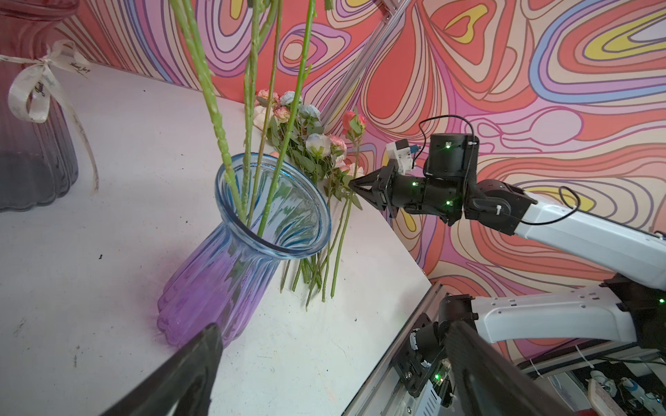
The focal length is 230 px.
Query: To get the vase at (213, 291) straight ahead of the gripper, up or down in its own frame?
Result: down
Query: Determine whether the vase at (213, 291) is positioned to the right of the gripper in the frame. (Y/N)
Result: N
